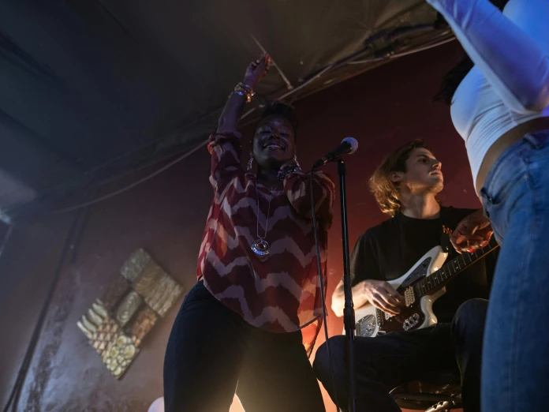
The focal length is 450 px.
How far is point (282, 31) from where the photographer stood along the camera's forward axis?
326 centimetres

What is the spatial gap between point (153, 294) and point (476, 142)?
2783 mm

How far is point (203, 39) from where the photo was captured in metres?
3.38

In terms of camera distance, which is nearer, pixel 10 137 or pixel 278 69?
pixel 278 69

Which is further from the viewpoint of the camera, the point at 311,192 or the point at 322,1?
the point at 322,1

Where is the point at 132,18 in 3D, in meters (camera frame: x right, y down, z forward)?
(-1.02, -1.35, 3.22)

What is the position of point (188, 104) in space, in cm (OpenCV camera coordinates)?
(-75, -89, 396)

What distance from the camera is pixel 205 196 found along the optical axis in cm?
361

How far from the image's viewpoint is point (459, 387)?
1.52 metres

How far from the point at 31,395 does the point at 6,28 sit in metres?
2.74

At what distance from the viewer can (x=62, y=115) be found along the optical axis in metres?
4.00

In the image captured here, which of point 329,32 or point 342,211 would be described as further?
point 329,32

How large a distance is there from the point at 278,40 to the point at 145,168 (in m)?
1.77

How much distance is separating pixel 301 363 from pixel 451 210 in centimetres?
114

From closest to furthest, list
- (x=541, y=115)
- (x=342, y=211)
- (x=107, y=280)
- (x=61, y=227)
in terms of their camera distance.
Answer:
(x=541, y=115) < (x=342, y=211) < (x=107, y=280) < (x=61, y=227)

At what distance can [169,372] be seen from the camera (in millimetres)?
1296

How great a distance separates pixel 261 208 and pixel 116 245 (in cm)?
249

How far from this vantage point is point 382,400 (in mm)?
1337

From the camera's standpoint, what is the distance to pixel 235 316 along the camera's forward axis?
1.44 m

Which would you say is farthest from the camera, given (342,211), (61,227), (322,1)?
(61,227)

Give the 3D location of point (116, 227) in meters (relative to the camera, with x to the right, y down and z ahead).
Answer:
(-1.39, 0.19, 3.95)

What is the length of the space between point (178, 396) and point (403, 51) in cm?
268

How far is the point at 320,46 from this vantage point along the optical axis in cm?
331
